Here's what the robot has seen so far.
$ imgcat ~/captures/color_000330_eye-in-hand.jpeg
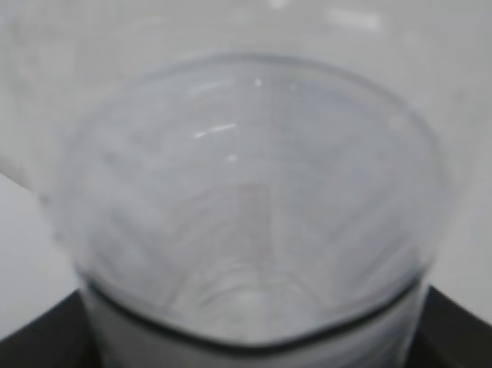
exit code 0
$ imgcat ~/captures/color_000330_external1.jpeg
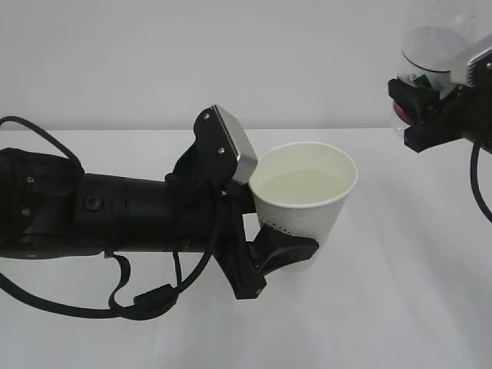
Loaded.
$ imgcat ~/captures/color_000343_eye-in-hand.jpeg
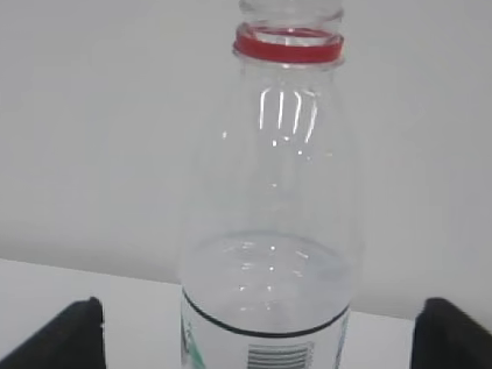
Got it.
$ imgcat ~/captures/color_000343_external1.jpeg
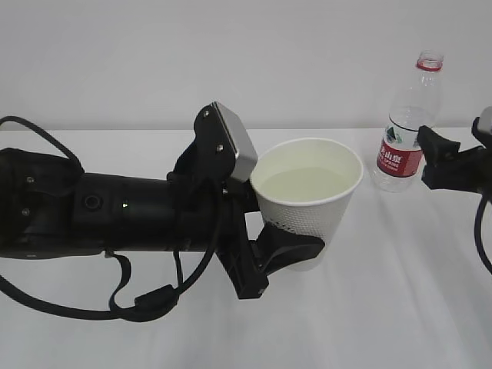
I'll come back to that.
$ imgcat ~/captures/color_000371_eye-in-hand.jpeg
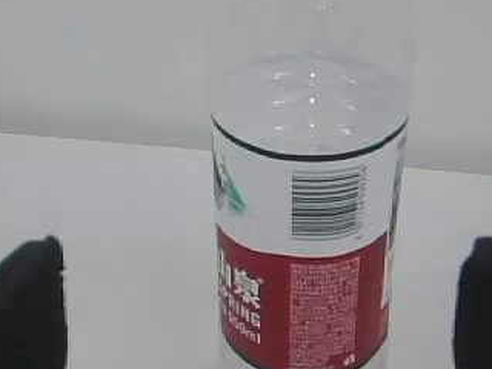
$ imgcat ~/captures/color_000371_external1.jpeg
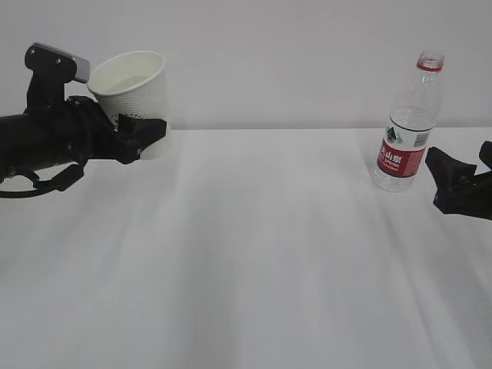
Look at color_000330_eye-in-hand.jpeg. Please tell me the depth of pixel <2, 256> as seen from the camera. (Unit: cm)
The z-distance from the camera to pixel <2, 256> is 41.3 cm.

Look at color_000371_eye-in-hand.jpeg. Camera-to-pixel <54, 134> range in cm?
The z-distance from the camera to pixel <54, 134> is 49.4 cm.

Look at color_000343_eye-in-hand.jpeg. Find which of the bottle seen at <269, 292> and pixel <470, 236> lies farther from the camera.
Of the bottle seen at <269, 292> and pixel <470, 236>, the camera is farther from pixel <470, 236>.

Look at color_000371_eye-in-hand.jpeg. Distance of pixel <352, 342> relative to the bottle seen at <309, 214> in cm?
Measured point to point, the bottle seen at <309, 214> and pixel <352, 342> are 5.9 cm apart.

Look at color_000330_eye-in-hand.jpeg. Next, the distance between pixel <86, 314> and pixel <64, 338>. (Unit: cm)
From pixel <86, 314> to pixel <64, 338> it is 0.8 cm.

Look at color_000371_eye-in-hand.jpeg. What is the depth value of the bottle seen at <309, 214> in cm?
The bottle seen at <309, 214> appears at a camera distance of 22.6 cm.

